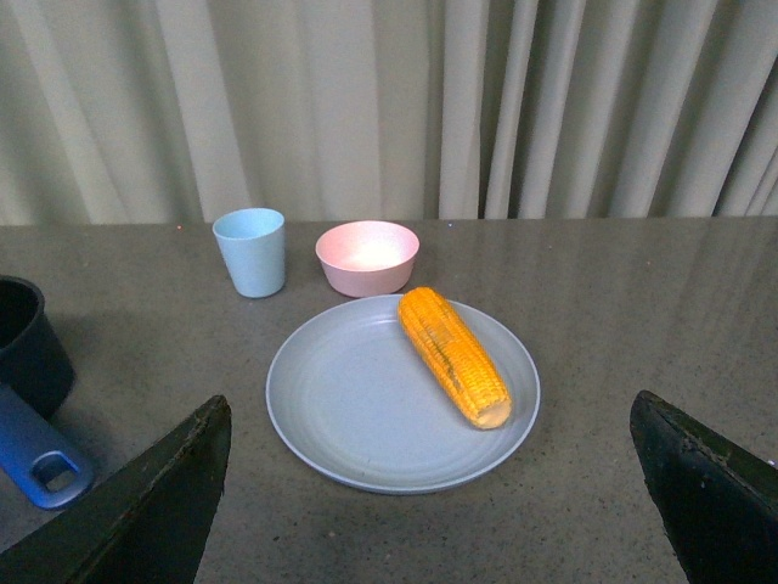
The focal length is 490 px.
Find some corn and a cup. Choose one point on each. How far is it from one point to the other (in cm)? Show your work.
Corn: pixel (455, 353), depth: about 39.7 cm
Cup: pixel (249, 252), depth: about 50.9 cm
Offset across the image: about 22.1 cm
Depth offset = 50.9 - 39.7 = 11.2 cm
Straight-line distance = sqrt(offset across the image^2 + depth offset^2) = sqrt(22.1^2 + 11.2^2) = 24.8 cm
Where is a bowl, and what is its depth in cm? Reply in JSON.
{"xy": [366, 257], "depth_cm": 60.8}
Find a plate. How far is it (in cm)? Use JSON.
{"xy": [351, 414], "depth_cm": 40.2}
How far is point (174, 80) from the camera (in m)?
0.605
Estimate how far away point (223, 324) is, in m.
0.517
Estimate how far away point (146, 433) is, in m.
0.393
